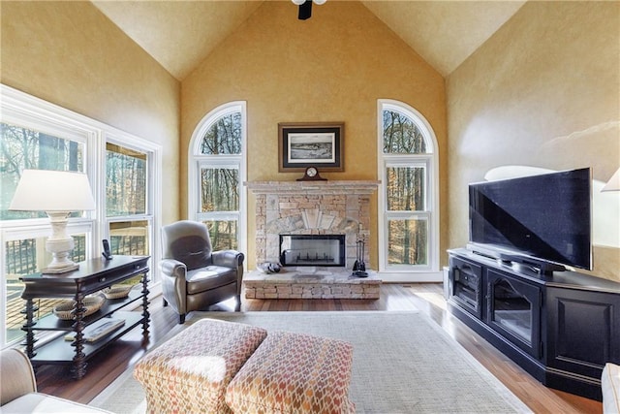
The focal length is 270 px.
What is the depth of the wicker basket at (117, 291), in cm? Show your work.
Opposite edges: (101, 291), (132, 288)
Physical span ≈ 29.3 cm
Span in the image = √((132 − 101)² + (291 − 288)²) = 31 px
Distance from the camera = focal length × physical span / span in the image = 270 × 29.3 / 31 = 255.2 cm
